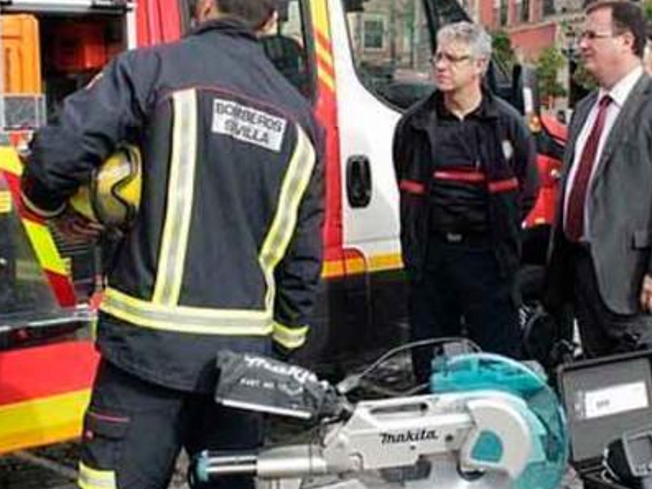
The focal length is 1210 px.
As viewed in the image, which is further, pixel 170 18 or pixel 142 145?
pixel 170 18

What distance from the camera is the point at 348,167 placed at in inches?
209

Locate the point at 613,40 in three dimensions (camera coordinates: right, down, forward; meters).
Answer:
(1.01, -0.72, 4.22)

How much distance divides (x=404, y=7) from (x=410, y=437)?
3286 mm

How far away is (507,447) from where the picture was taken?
9.11ft

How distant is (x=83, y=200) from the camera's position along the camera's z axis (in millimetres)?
3027

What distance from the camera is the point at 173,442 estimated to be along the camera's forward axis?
3.10 m

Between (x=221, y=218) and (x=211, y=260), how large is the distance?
0.36 ft

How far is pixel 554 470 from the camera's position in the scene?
2.89 m

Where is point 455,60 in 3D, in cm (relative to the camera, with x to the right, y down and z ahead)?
(53, -76, 499)

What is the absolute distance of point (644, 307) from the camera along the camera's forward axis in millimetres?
4156

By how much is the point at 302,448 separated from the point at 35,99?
1.89m

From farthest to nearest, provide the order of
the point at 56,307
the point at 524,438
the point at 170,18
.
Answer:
the point at 170,18, the point at 56,307, the point at 524,438

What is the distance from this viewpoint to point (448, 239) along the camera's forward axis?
5075 mm

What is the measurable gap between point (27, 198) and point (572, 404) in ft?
4.86

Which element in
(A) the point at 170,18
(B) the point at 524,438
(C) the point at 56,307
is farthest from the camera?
(A) the point at 170,18

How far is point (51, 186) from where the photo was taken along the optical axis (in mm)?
2930

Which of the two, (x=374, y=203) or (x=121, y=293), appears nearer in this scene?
(x=121, y=293)

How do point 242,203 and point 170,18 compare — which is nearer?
point 242,203

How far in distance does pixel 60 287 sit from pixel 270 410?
133 centimetres

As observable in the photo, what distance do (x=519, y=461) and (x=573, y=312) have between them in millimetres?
1790

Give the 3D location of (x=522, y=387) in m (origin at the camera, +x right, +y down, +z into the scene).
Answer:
(0.48, 0.35, 2.91)

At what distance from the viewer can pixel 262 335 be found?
10.3ft
